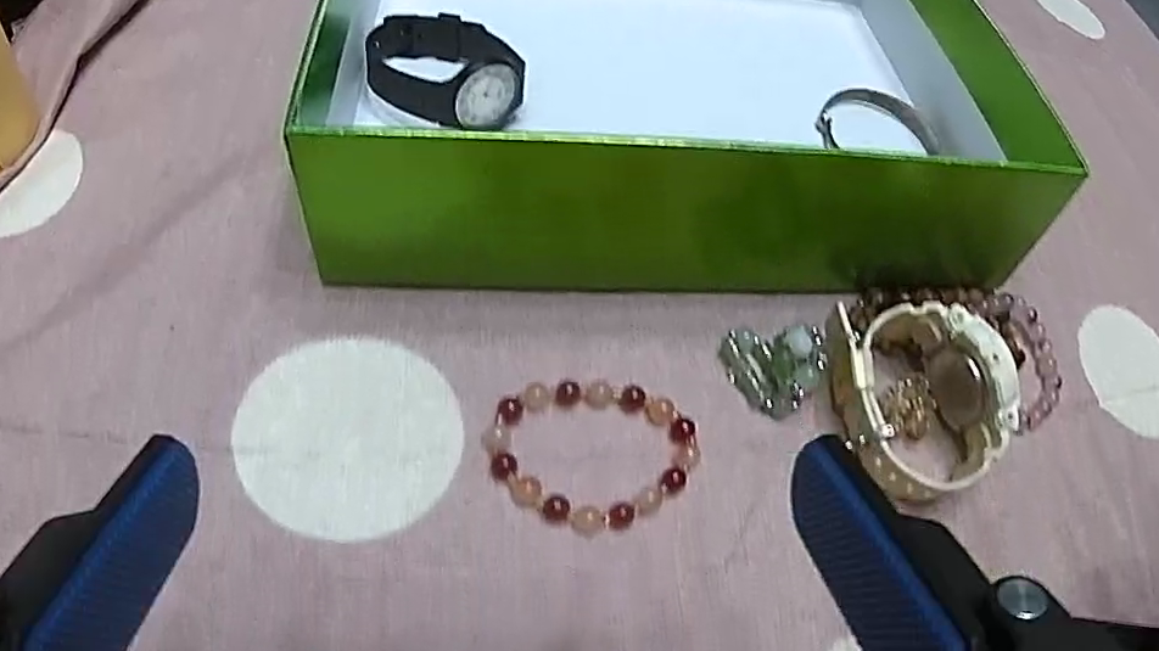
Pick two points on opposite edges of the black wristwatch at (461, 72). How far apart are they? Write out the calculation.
True span ≈ 6.4 cm
Endpoints: (367, 72), (524, 72)
Apparent span = 524 − 367 = 157 px
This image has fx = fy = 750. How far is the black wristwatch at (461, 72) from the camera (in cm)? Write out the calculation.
Distance from the camera = focal length × true span ÷ apparent span = 750 × 6.4 ÷ 157 = 30.6 cm
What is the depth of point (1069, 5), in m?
0.437
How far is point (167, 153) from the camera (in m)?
0.293
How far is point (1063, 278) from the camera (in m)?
0.268
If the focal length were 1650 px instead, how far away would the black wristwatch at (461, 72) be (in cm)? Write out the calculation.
Distance from the camera = focal length × true span ÷ apparent span = 1650 × 6.4 ÷ 157 = 67.3 cm
